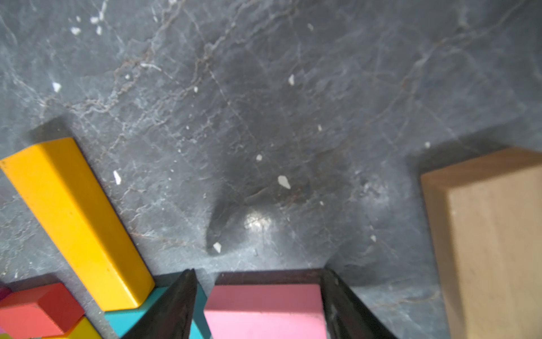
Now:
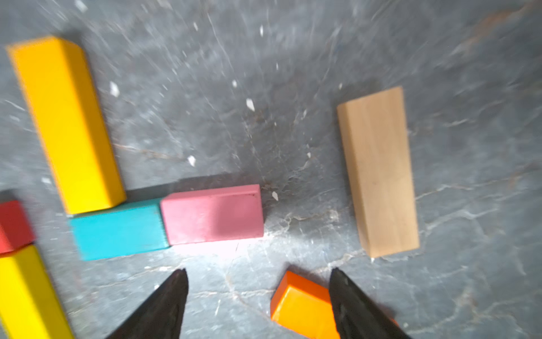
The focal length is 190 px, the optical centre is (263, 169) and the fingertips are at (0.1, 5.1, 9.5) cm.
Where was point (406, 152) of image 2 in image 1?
out of view
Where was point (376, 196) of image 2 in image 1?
[492, 312]
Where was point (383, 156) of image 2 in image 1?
[513, 264]
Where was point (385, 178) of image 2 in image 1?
[512, 291]
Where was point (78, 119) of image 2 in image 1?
[85, 228]
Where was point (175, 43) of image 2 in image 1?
[173, 116]
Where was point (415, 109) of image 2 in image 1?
out of view
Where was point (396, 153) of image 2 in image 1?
[539, 259]
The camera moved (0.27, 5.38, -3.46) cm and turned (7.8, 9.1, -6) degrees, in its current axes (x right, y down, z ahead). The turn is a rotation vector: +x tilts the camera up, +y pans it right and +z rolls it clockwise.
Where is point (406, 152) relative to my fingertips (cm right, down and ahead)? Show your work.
In image 1: out of view, so can't triangulate
Estimated depth ≈ 10.5 cm
Right of the camera = (x - centre x) * depth / focal length = (406 - 263) * 10.5 / 190 = 7.9 cm
Down from the camera = (y - centre y) * depth / focal length = (152 - 169) * 10.5 / 190 = -0.9 cm
From the fingertips = (right, down, depth) - fingertips = (7.9, -0.9, 10.5) - (0.1, 5.1, 9.5) = (7.8, -6.0, 1.0) cm
Between the fingers? no
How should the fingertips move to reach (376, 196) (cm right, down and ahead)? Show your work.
In image 1: (492, 312)
Lens distortion: small
Without the rotation = (492, 312) rotated by (-7.8, -9.1, 6) degrees = (434, 351)
Shift in y = 351 - 196 = 155 px
Pixels from centre = 351 - 169 = 182 px
Depth = (focal length * move down - pixels from centre * move ahead) / shift = (190 * 5.38 - 182 * (-3.46)) / 155 = (1022.2 - (-629.72)) / 155 = 1651.92 / 155 = 10.7 cm
Right of the camera = (x - centre x) * depth / focal length = (376 - 263) * 10.7 / 190 = 6.4 cm
Down from the camera = (y - centre y) * depth / focal length = (196 - 169) * 10.7 / 190 = 1.5 cm
From the fingertips = (right, down, depth) - fingertips = (6.4, 1.5, 10.7) - (0.1, 5.1, 9.5) = (6.3, -3.6, 1.2) cm
Between the fingers? no
